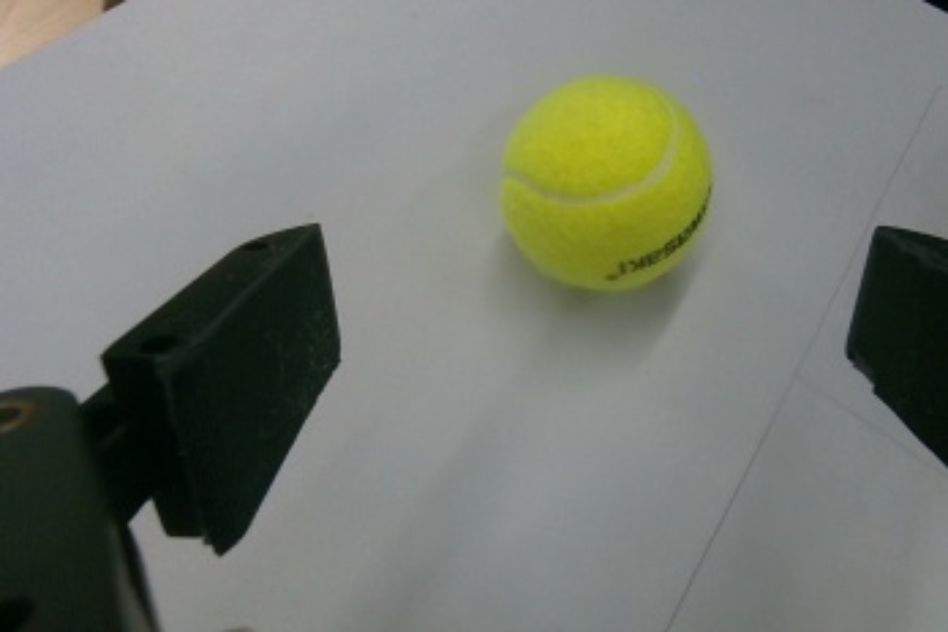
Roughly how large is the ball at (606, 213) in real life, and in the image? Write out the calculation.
True size ≈ 6.2 cm
Edges: (606, 77), (606, 290)
Size in the image = 290 − 77 = 213 px
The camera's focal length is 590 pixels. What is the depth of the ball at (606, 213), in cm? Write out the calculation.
Depth = focal length × true size ÷ size in the image = 590 × 6.2 ÷ 213 = 17.2 cm
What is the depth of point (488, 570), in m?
0.16
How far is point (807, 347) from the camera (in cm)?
21.3
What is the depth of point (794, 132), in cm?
26.2
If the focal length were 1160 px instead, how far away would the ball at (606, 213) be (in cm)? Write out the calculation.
Depth = focal length × true size ÷ size in the image = 1160 × 6.2 ÷ 213 = 33.8 cm
